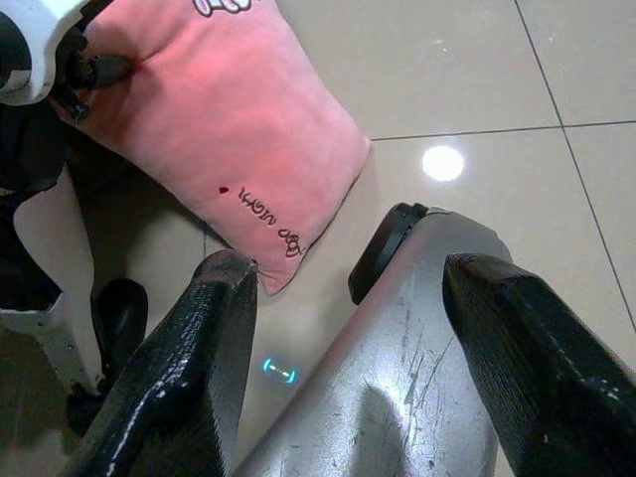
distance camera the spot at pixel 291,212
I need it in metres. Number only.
0.496
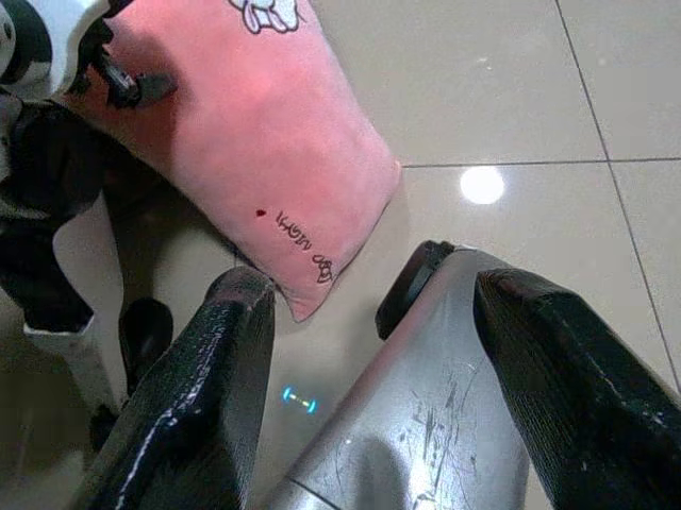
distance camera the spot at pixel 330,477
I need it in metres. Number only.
0.129
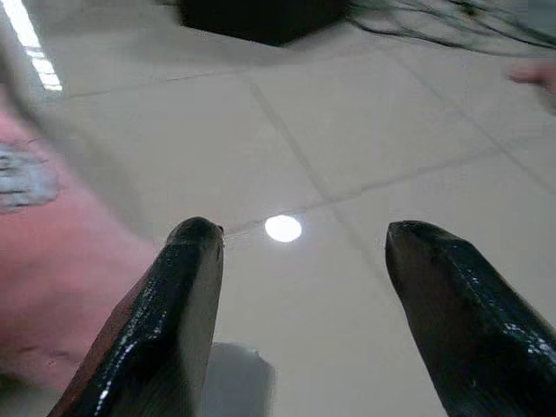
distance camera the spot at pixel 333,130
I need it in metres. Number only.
0.872
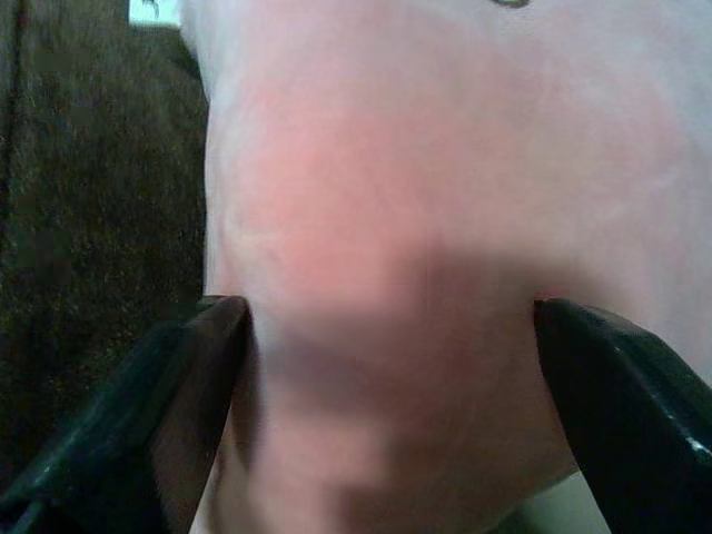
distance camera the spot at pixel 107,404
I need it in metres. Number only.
0.064
